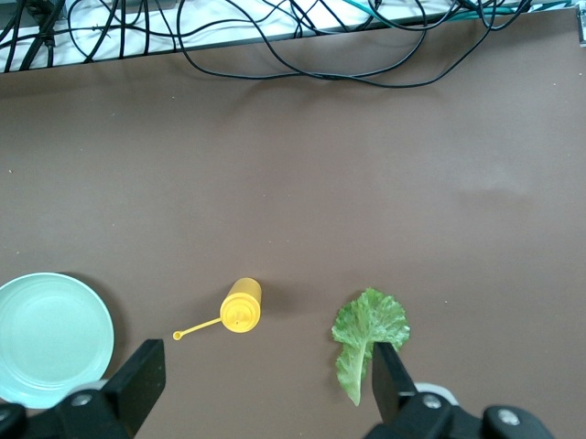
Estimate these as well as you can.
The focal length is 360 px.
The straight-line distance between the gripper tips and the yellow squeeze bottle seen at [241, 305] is 26 centimetres.
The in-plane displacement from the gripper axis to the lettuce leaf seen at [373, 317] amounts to 14 centimetres right and 14 centimetres down.
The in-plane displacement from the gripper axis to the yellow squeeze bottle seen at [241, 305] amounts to 5 centimetres left and 7 centimetres down.
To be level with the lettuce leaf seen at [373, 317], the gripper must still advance 38 centimetres.
